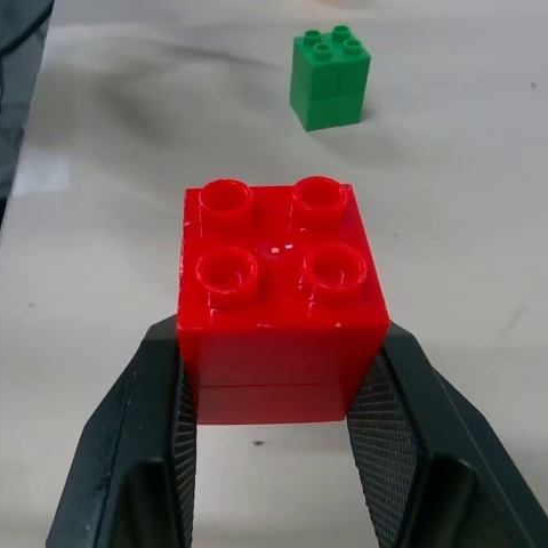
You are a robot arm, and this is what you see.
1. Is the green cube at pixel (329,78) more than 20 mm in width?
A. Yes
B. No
A.
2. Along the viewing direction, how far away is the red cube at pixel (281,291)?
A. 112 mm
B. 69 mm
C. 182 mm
B.
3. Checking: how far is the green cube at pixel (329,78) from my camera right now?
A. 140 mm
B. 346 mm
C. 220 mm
C.
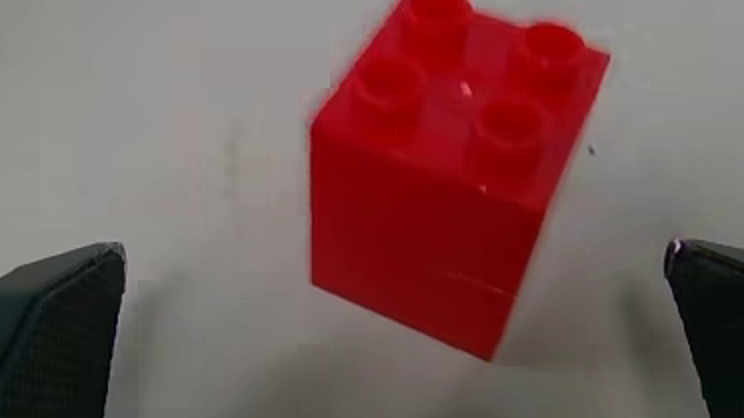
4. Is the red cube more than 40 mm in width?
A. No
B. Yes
A.
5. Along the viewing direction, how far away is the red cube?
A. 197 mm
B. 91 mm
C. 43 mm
B.
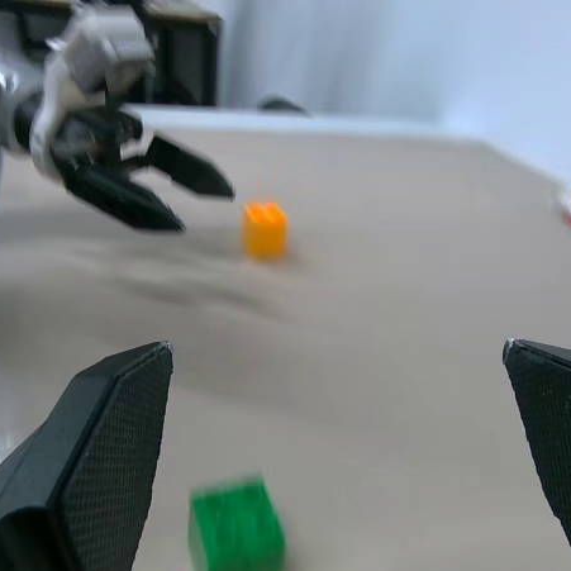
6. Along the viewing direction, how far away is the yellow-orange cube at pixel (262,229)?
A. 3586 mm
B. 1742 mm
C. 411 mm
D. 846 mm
C.
